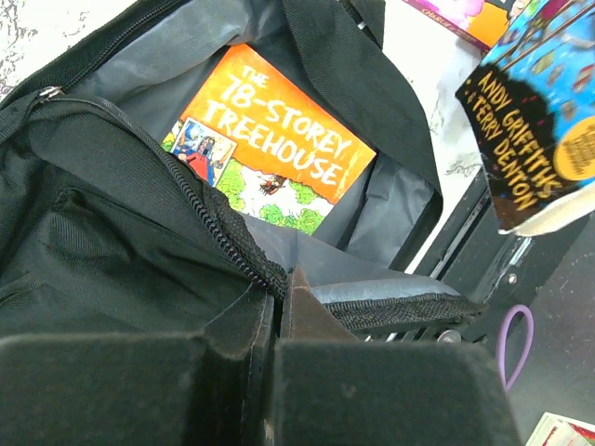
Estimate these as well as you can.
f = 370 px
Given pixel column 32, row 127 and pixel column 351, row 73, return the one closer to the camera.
pixel column 32, row 127
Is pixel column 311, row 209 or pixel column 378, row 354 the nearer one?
pixel column 378, row 354
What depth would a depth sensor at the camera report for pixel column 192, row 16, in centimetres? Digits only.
21.2
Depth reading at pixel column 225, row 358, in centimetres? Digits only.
4.1
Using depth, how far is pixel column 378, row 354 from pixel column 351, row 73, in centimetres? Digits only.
28.0
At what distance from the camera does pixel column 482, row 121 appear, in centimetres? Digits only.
27.9
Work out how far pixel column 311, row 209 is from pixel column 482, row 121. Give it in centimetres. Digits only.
14.8
